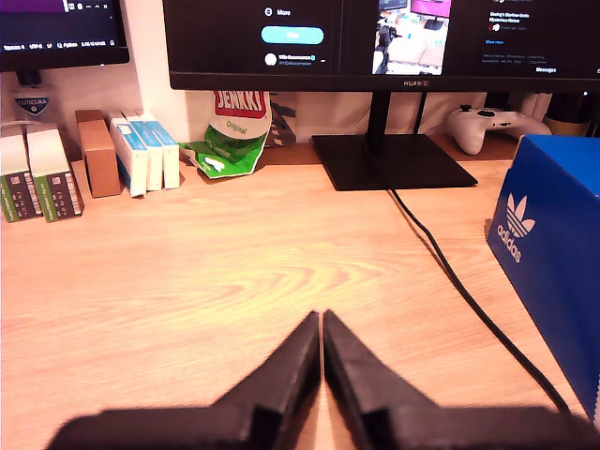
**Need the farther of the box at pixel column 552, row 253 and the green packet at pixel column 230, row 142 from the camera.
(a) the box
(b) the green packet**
(b)

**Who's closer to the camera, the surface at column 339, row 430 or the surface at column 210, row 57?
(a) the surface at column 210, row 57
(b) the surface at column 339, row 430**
(b)

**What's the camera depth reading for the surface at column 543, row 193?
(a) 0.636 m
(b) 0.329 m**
(b)

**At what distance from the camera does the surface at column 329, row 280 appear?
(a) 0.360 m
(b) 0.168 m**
(a)

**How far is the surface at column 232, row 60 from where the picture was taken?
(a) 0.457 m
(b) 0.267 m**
(a)

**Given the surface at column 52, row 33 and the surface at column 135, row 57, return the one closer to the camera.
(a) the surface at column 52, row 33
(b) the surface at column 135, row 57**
(a)

